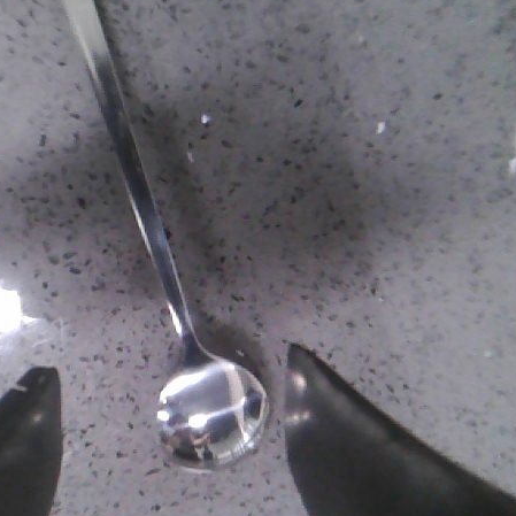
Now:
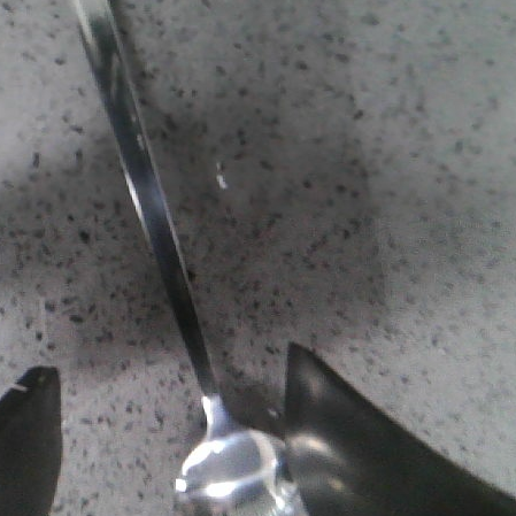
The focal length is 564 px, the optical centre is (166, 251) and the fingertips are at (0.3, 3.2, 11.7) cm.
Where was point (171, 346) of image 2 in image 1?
[153, 294]
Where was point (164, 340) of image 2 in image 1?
[147, 289]
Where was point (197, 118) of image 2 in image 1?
[169, 107]
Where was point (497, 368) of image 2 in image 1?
[428, 314]
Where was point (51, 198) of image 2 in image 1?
[54, 170]
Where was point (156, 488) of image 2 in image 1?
[144, 420]
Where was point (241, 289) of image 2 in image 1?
[209, 245]
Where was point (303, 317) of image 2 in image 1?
[262, 270]
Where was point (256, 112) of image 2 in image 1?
[216, 101]
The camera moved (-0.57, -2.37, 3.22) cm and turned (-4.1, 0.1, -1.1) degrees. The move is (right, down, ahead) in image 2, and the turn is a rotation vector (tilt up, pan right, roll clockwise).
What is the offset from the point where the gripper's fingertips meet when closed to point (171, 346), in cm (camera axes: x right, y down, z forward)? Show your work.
In image 1: (153, 294)
Lens distortion: small
With the camera's turn undone = (153, 294) rotated by (4.1, -0.1, 1.1) degrees = (152, 253)
Shift in y = 253 - 346 = -93 px
Pixels from centre = 253 - 251 = 2 px
Depth = (focal length * move down - pixels from centre * move ahead) / shift = (564 * (-2.37) - 2 * 3.22) / (-93) = (-1336.68 - 6.44) / (-93) = -1343.12 / (-93) = 14.4 cm
Right of the camera = (x - centre x) * depth / focal length = (171 - 166) * 14.4 / 564 = 0.1 cm
Down from the camera = (y - centre y) * depth / focal length = (346 - 251) * 14.4 / 564 = 2.4 cm
Offset = (right, down, depth) - fingertips = (0.1, 2.4, 14.4) - (0.3, 3.2, 11.7) = (-0.2, -0.8, 2.7) cm
Is that point where the fingertips would close? no
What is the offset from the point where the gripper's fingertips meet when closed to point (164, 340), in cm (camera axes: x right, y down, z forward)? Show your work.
In image 1: (147, 289)
Lens distortion: small
With the camera's turn undone = (147, 289) rotated by (4.1, -0.1, 1.1) degrees = (146, 248)
Shift in y = 248 - 340 = -92 px
Pixels from centre = 248 - 251 = -3 px
Depth = (focal length * move down - pixels from centre * move ahead) / shift = (564 * (-2.37) - (-3) * 3.22) / (-92) = (-1336.68 - (-9.66)) / (-92) = -1327.02 / (-92) = 14.4 cm
Right of the camera = (x - centre x) * depth / focal length = (164 - 166) * 14.4 / 564 = -0.1 cm
Down from the camera = (y - centre y) * depth / focal length = (340 - 251) * 14.4 / 564 = 2.3 cm
Offset = (right, down, depth) - fingertips = (-0.1, 2.3, 14.4) - (0.3, 3.2, 11.7) = (-0.4, -0.9, 2.7) cm
Is that point where the fingertips would close? no
